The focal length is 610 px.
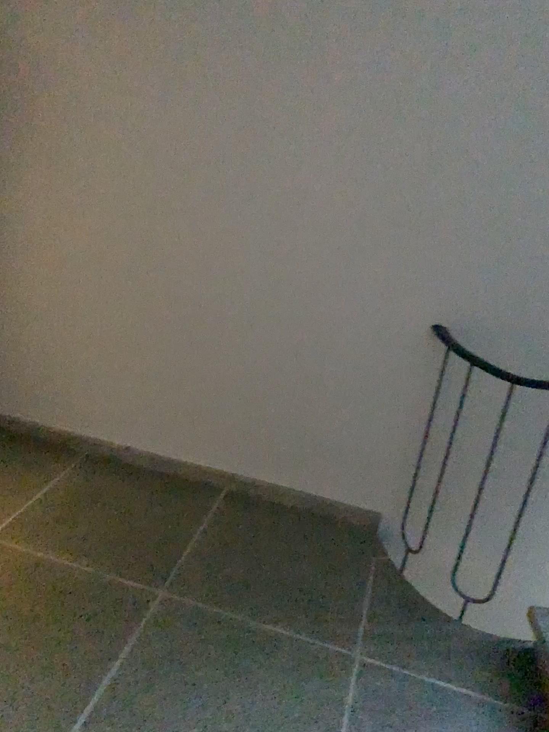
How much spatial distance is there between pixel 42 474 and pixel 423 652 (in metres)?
1.66

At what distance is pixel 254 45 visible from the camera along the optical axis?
6.87 feet

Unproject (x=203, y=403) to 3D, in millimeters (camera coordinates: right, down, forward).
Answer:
(-300, 193, 2590)

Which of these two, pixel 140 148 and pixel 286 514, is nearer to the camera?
pixel 140 148

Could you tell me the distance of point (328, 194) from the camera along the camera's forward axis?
7.14 ft

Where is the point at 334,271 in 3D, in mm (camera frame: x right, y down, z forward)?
(227, -321, 2262)

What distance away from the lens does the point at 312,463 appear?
8.36ft

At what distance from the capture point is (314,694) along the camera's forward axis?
178 centimetres

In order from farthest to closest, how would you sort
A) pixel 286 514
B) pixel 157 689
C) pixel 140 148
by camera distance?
pixel 286 514 → pixel 140 148 → pixel 157 689

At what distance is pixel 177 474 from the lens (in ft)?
8.85

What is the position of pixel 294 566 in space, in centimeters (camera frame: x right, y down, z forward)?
(8, 78, 227)

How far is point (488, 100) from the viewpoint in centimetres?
195

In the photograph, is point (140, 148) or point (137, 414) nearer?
point (140, 148)

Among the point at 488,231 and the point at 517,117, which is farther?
the point at 488,231

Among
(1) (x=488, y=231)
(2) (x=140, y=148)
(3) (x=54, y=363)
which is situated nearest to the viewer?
(1) (x=488, y=231)

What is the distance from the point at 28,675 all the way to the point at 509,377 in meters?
1.82

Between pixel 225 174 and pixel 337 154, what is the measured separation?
1.37 ft

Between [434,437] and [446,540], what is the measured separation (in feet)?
1.53

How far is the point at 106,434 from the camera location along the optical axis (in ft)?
9.05

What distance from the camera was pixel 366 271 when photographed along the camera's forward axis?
87.9 inches

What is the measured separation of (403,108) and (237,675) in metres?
1.86

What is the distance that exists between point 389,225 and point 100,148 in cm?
114

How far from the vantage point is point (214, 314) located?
2445 millimetres
